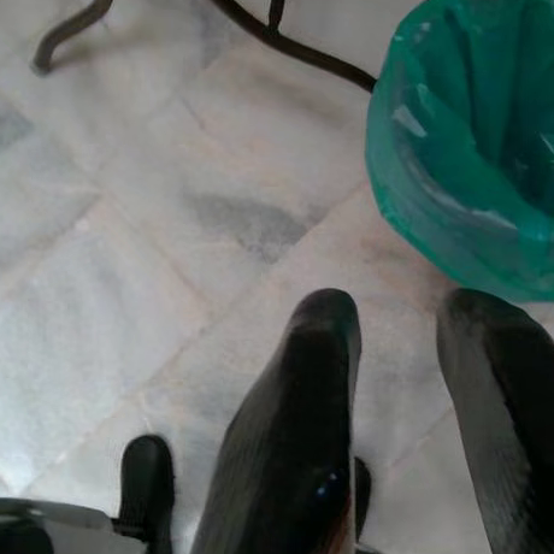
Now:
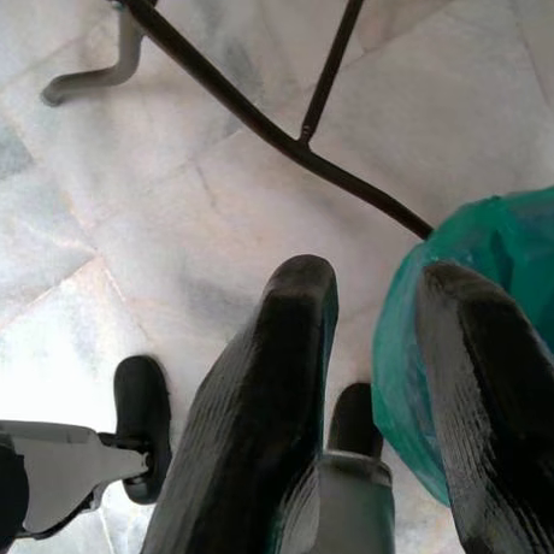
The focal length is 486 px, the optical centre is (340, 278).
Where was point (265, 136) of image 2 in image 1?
[238, 21]
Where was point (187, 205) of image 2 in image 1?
[179, 133]
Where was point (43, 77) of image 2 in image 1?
[31, 52]
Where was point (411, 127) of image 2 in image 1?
[367, 27]
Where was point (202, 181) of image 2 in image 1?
[190, 109]
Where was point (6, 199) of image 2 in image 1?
[13, 163]
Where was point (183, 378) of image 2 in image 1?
[202, 283]
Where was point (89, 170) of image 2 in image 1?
[85, 122]
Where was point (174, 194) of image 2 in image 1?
[166, 126]
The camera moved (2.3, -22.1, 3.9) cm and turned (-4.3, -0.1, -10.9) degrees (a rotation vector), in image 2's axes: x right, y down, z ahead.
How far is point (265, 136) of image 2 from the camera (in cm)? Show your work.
In image 1: (238, 21)
Lens distortion: small
With the camera's turn undone = (238, 21) rotated by (4.3, 0.1, 10.9) degrees = (291, -43)
Parallax in y = -43 - 136 = -179 px
Pixels from centre = -43 - 278 = -321 px
Depth = (focal length * move down - pixels from centre * move ahead) / parallax = (486 * (-22.1) - (-321) * 3.9) / (-179) = (-10740.6 - (-1251.9)) / (-179) = -9488.7 / (-179) = 53.0 cm
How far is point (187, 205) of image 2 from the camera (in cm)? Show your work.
In image 1: (179, 133)
Lens distortion: small
With the camera's turn undone = (179, 133) rotated by (4.3, 0.1, 10.9) degrees = (210, 64)
Parallax in y = 64 - 205 = -141 px
Pixels from centre = 64 - 278 = -214 px
Depth = (focal length * move down - pixels from centre * move ahead) / parallax = (486 * (-22.1) - (-214) * 3.9) / (-141) = (-10740.6 - (-834.6)) / (-141) = -9906 / (-141) = 70.3 cm
